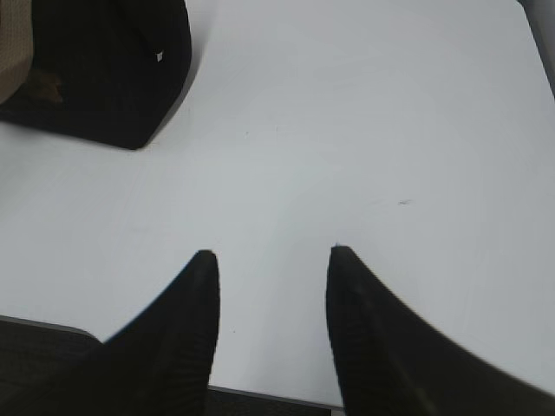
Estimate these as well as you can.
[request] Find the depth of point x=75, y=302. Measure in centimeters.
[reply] roughly 33.6 centimeters
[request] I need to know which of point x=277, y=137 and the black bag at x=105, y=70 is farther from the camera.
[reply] point x=277, y=137
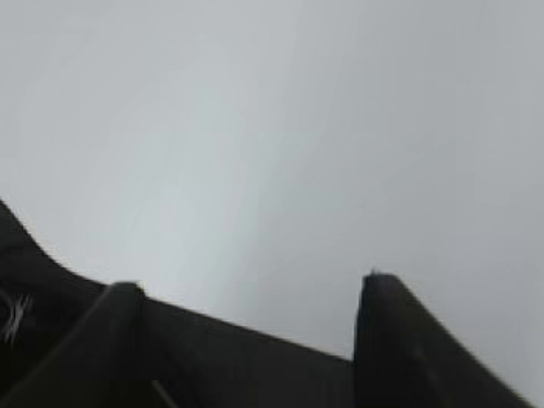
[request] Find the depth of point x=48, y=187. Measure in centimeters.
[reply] roughly 31.2 centimeters
